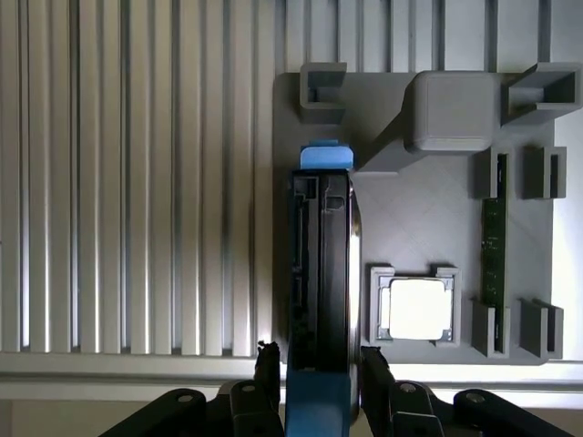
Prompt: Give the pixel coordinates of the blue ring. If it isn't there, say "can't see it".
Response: can't see it

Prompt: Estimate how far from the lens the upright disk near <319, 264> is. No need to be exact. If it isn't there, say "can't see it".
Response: Its depth is about 12 centimeters.

